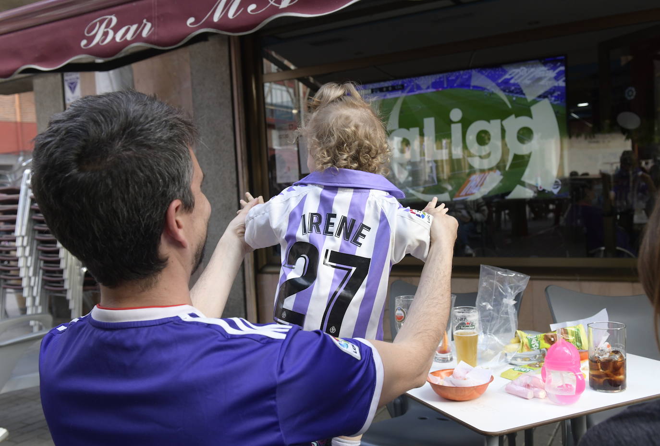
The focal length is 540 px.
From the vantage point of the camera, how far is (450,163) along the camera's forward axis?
16.9ft

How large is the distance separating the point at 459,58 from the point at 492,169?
104cm

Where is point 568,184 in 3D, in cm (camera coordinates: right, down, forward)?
(210, -34, 477)

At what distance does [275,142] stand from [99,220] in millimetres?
4715

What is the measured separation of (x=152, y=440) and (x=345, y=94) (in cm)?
160

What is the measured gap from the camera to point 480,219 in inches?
200

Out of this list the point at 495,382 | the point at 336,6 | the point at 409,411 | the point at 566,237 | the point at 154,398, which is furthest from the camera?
the point at 566,237

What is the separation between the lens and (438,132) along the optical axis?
5.18m

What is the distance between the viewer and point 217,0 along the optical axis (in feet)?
12.1

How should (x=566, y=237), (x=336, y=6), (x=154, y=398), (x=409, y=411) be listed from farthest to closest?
1. (x=566, y=237)
2. (x=336, y=6)
3. (x=409, y=411)
4. (x=154, y=398)

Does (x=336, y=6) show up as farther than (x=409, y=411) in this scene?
Yes

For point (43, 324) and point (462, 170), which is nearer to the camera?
point (43, 324)

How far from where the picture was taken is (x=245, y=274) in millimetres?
5449

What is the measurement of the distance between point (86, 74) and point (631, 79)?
5.79m

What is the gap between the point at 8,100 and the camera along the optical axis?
923 inches

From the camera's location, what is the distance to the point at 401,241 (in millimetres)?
1904

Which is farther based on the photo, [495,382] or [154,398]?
[495,382]

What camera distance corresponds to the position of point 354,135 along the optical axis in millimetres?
2031

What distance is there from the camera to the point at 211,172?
18.0 feet

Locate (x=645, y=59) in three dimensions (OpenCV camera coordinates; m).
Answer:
(2.60, -1.35, 4.47)

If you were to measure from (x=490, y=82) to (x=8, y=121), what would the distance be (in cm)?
2398

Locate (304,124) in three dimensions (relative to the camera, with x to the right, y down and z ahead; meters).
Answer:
(-0.11, -0.41, 2.27)

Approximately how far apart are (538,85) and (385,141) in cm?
323
